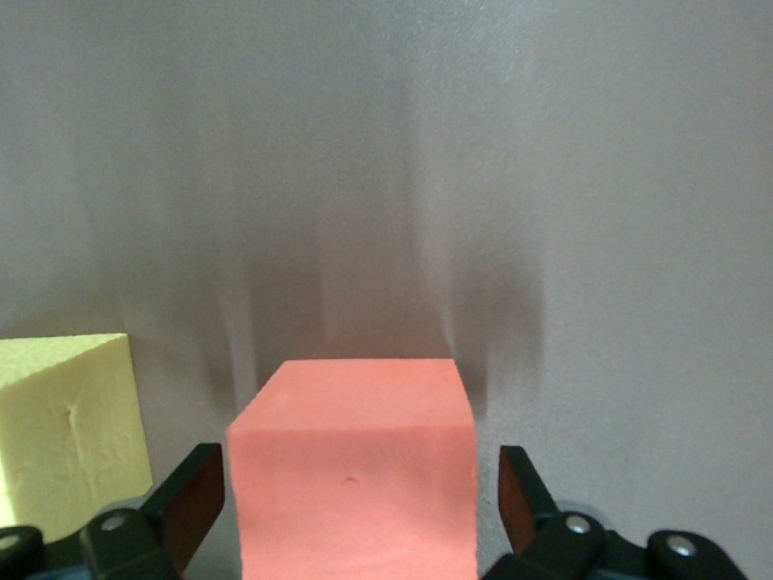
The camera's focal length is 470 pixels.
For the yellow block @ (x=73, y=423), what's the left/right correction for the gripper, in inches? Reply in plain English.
The lateral move that lines the hand up with the yellow block @ (x=73, y=423) is 3.4 in to the left.

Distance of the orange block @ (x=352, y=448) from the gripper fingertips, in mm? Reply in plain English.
Measured from the fingertips, the orange block @ (x=352, y=448) is 60 mm away.

